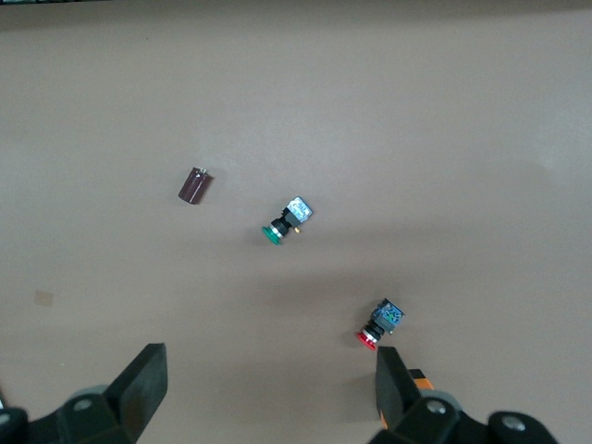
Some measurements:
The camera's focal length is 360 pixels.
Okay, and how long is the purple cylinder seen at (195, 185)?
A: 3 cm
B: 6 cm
B
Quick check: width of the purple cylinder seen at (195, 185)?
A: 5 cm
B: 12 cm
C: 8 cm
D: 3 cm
D
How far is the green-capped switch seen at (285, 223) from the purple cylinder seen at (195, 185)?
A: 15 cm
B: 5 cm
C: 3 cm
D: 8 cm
A
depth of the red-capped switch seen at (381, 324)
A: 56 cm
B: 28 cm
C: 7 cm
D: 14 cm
A
